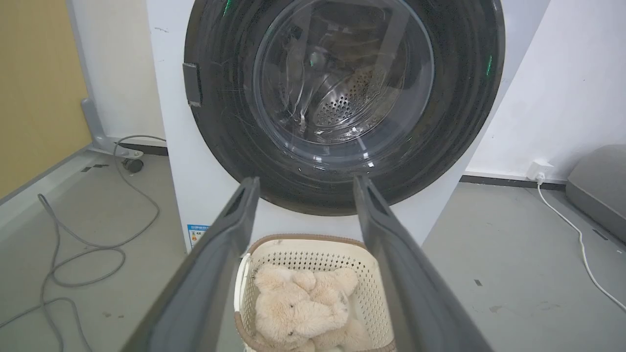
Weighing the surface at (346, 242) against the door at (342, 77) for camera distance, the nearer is the door at (342, 77).
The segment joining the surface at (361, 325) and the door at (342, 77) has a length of 519 mm.
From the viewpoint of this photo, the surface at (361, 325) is 512 mm away.
